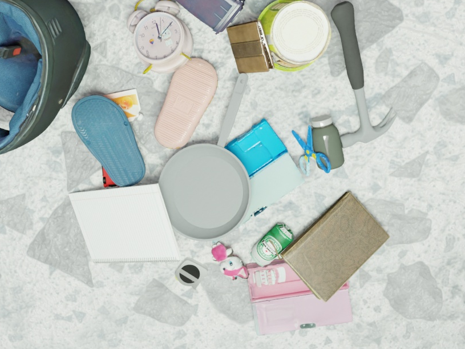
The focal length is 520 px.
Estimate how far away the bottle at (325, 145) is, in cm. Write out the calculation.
Endpoints: (321, 115), (332, 169)
True size ≈ 11.7 cm
Size in pixels = √((332 - 321)² + (169 - 115)²) = 55 px
Distance from the camera = focal length × true size / size in pixels = 520 × 11.7 / 55 = 110.6 cm
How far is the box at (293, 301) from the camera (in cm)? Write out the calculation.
Endpoints: (249, 295), (349, 295)
True size ≈ 23.3 cm
Size in pixels = 349 - 249 = 100 px
Distance from the camera = focal length × true size / size in pixels = 520 × 23.3 / 100 = 121.2 cm
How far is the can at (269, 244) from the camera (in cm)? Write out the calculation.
Endpoints: (254, 262), (289, 227)
True size ≈ 10.9 cm
Size in pixels = √((289 - 254)² + (262 - 227)²) = 49 px
Distance from the camera = focal length × true size / size in pixels = 520 × 10.9 / 49 = 115.7 cm
